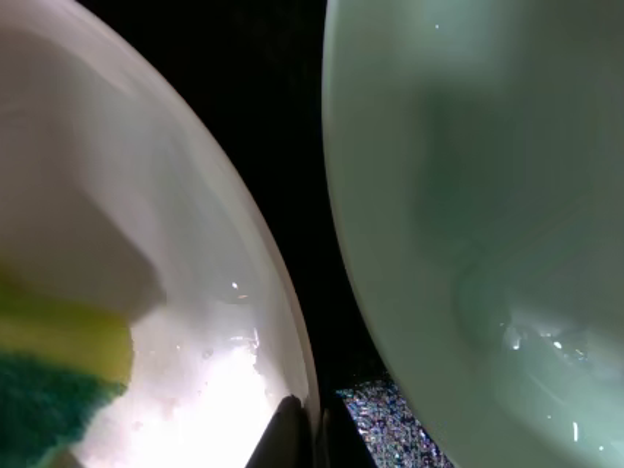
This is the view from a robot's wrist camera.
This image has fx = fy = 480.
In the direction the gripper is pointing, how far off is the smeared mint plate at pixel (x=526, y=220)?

about 0.8 cm

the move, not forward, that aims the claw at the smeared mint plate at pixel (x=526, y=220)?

right 4.0 cm / up 4.3 cm

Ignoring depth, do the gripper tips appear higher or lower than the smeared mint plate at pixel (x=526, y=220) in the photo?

lower

